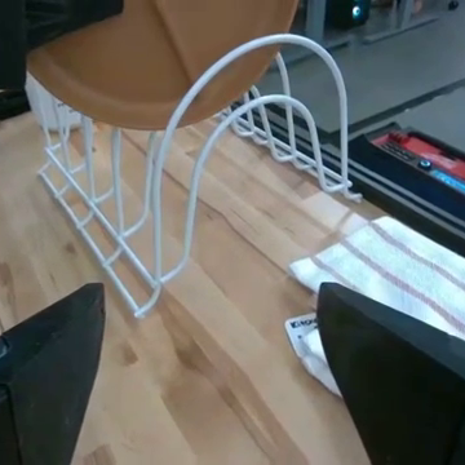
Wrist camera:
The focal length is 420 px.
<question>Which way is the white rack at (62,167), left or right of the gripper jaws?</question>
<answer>left</answer>
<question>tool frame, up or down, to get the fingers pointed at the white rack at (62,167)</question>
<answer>down</answer>
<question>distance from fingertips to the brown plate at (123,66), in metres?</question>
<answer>0.224 metres</answer>
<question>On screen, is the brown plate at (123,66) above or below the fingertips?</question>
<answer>above</answer>
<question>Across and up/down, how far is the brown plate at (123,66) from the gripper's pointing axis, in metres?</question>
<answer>0.053 metres left, 0.059 metres up</answer>
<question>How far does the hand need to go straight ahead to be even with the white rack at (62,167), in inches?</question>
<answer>16.0 inches</answer>
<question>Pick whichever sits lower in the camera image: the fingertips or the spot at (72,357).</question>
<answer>the spot at (72,357)</answer>
